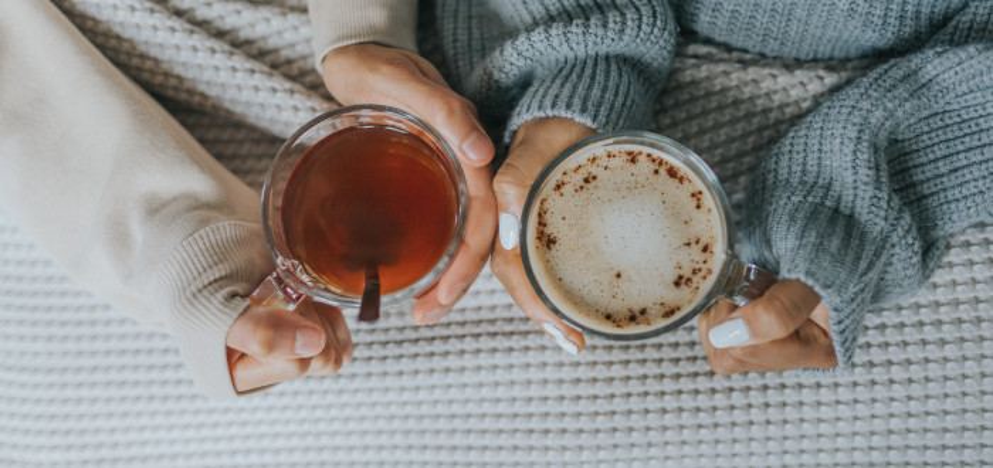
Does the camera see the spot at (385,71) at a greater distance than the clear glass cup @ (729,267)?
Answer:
Yes
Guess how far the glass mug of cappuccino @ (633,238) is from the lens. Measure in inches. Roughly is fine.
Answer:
Approximately 17 in.
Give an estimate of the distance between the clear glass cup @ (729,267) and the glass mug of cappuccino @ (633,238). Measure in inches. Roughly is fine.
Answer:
roughly 2 in
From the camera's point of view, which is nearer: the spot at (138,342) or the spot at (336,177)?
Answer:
The spot at (336,177), by the look of it.
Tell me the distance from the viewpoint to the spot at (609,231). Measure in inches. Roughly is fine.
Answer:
It's roughly 17 in from the lens.
